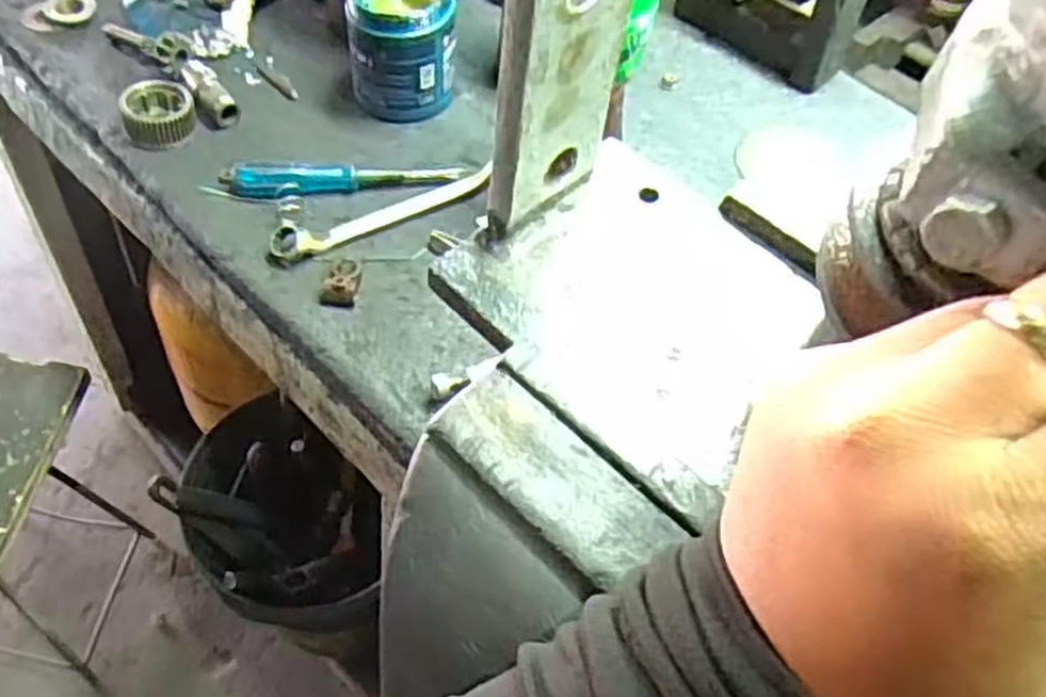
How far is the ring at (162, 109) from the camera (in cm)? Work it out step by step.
Edge pixels: (119, 114), (196, 114)
Physical span ≈ 6.8 cm
Span in pixels = 196 − 119 = 77 px
Focal length ≈ 840 px
Distance = focal length × physical span / span in pixels = 840 × 6.8 / 77 = 74.2 cm
